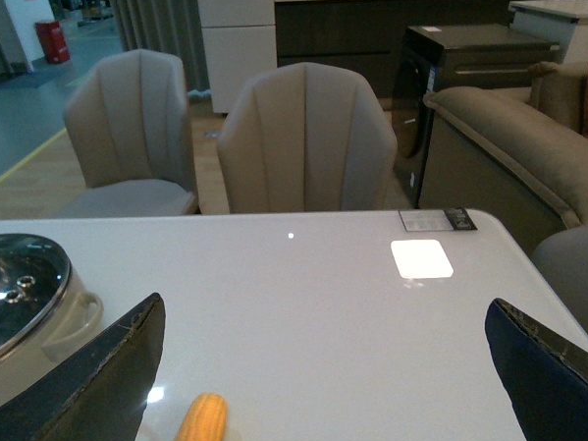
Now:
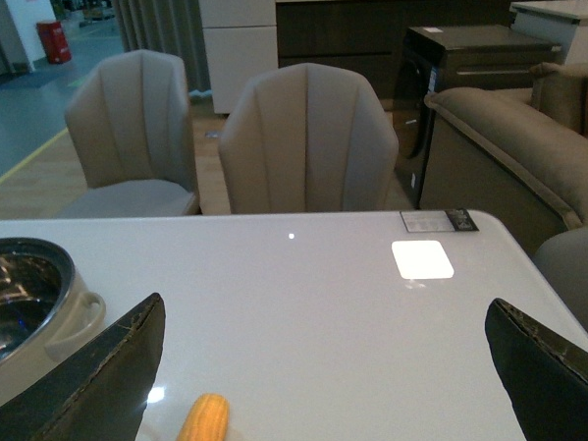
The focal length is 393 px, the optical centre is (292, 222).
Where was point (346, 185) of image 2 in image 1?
[344, 184]
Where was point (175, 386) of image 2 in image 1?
[173, 386]
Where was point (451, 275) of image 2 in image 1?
[450, 274]
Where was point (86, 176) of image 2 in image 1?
[85, 176]
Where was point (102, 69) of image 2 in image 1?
[100, 68]
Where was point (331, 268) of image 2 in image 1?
[329, 268]
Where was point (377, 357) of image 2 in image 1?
[376, 356]
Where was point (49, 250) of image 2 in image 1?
[47, 250]
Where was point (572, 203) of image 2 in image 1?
[571, 202]
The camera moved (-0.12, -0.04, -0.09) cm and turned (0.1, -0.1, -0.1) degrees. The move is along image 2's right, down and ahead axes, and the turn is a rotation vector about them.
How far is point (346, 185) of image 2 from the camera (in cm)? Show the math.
Match in image 1: (344, 184)
Lens distortion: small
With the camera's turn undone = (344, 184) rotated by (-0.1, 0.1, 0.1) degrees = (345, 185)
Parallax in x = 345 − 346 = -1 px, too small to triangulate
Depth by eye ≈ 110.9 cm
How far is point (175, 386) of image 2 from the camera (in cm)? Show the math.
Match in image 1: (173, 386)
Lens distortion: small
With the camera's turn undone = (173, 386) rotated by (-0.1, 0.1, 0.1) degrees = (173, 387)
Parallax in x = 173 − 175 = -2 px, too small to triangulate
Depth by eye ≈ 47.2 cm
